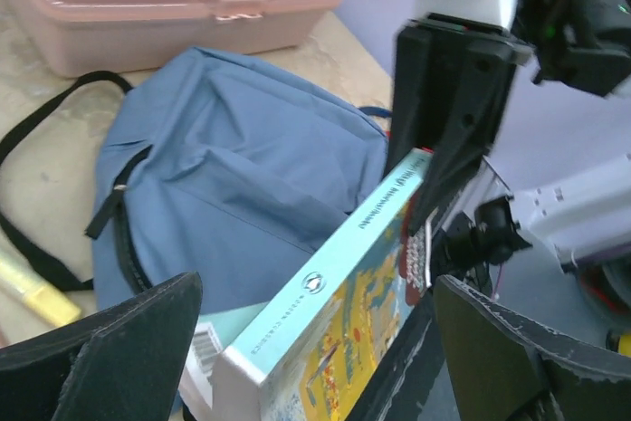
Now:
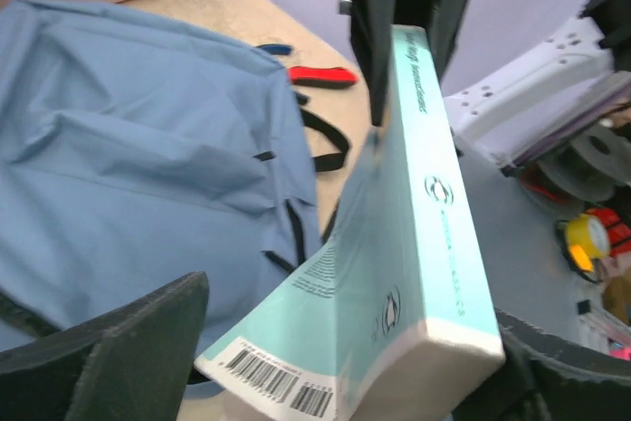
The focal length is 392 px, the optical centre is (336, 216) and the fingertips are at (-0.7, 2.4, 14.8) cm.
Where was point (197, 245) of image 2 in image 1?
[282, 278]
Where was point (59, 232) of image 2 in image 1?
[187, 244]
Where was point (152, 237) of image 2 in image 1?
[249, 262]
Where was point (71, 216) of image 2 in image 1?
[197, 233]
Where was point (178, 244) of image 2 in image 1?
[268, 274]
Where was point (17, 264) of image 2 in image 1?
[160, 266]
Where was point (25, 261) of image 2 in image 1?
[165, 264]
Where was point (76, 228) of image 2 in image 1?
[198, 240]
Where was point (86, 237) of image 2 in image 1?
[204, 248]
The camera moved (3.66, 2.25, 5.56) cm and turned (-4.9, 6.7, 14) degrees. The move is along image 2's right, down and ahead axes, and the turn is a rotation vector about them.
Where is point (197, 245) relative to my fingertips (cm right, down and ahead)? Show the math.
In image 1: (282, 278)
Lens distortion: small
Corrected for the turn = (282, 278) rotated by (4.9, -6.7, -14) degrees = (248, 262)
Parallax in x = 248 - 197 = 51 px
Pixels from centre = 248 - 336 = -88 px
Depth = (focal length * move right - pixels from centre * move ahead) / parallax = (392 * 3.66 - (-88) * 5.56) / 51 = (1434.72 - (-489.28)) / 51 = 1924 / 51 = 37.7 cm
Right of the camera = (x - centre x) * depth / focal length = (197 - 336) * 37.7 / 392 = -13.4 cm
Down from the camera = (y - centre y) * depth / focal length = (245 - 216) * 37.7 / 392 = 2.8 cm
From the fingertips = (right, down, depth) - fingertips = (-13.4, 2.8, 37.7) - (-0.7, 2.4, 14.8) = (-12.7, 0.4, 22.9) cm
Would closing now pinch that exact spot? no
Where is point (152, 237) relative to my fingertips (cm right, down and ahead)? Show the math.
In image 1: (249, 262)
Lens distortion: small
Corrected for the turn = (249, 262) rotated by (4.9, -6.7, -14) degrees = (211, 255)
Parallax in x = 211 - 152 = 59 px
Pixels from centre = 211 - 336 = -125 px
Depth = (focal length * move right - pixels from centre * move ahead) / parallax = (392 * 3.66 - (-125) * 5.56) / 59 = (1434.72 - (-695)) / 59 = 2129.72 / 59 = 36.1 cm
Right of the camera: about -17.1 cm
Down from the camera: about 1.9 cm
From the fingertips = (right, down, depth) - fingertips = (-17.1, 1.9, 36.1) - (-0.7, 2.4, 14.8) = (-16.4, -0.5, 21.3) cm
Would closing now pinch that exact spot? no
